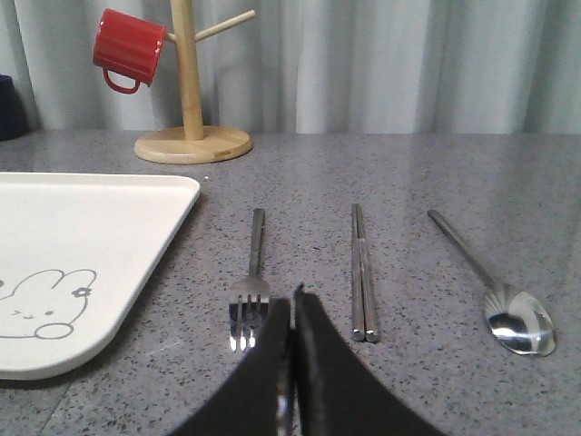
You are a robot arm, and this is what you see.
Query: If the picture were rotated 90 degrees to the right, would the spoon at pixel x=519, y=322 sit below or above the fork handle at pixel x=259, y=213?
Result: below
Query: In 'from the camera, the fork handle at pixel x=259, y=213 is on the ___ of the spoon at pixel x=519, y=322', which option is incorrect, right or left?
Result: right
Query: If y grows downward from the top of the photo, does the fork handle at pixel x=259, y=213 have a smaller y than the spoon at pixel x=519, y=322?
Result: yes
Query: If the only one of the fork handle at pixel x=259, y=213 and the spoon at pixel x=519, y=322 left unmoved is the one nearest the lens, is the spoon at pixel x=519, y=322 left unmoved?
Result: yes
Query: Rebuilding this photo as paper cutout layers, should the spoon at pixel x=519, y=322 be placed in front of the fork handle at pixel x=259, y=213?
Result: yes
